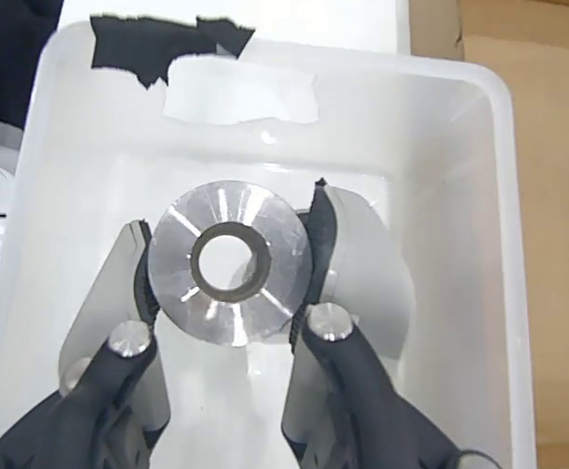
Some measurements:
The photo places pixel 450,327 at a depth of 0.207 metres.
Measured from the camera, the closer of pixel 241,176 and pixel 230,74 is pixel 230,74.
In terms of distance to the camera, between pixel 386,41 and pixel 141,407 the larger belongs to pixel 386,41.
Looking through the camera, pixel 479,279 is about 0.189 metres away.
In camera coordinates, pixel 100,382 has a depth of 0.077 metres.
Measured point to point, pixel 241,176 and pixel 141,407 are 0.196 metres apart.
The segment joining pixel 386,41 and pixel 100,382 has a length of 0.300 metres.
